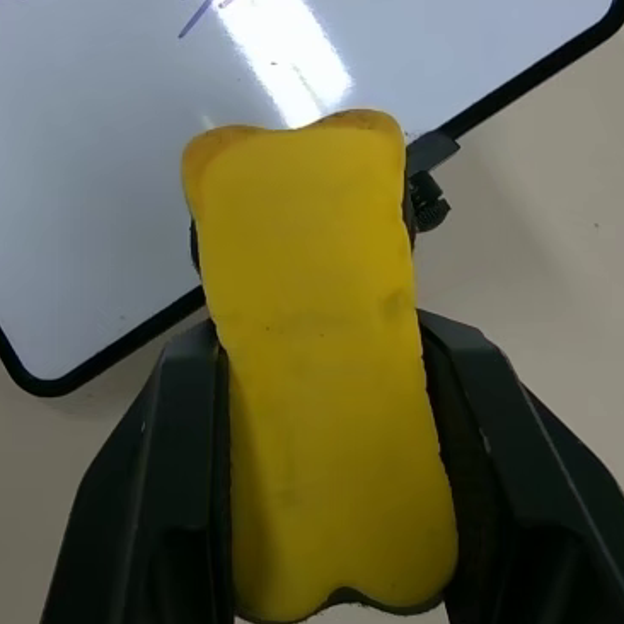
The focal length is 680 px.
Question: Length of the yellow block?
Options: 5.8 cm | 8.2 cm
Answer: 5.8 cm

Question: What does the yellow block measure across?
Options: 0.5 cm | 2.2 cm | 1.1 cm
Answer: 2.2 cm

Question: Need depth of the yellow block from the camera.
Options: 10.4 cm | 14.6 cm | 7.4 cm | 20.4 cm
Answer: 7.4 cm

